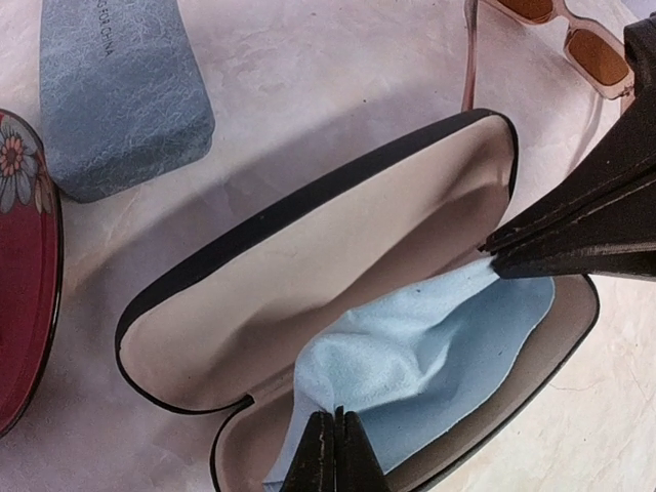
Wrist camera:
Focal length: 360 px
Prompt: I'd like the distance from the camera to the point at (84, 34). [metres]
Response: 0.110 metres

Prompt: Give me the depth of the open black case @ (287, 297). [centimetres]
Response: 12.5 centimetres

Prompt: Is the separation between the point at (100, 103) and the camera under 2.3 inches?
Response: no

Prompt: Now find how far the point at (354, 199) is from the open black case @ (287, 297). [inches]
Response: 1.8 inches

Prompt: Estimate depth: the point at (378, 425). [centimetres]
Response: 10.4 centimetres

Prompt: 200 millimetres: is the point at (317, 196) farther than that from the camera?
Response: no

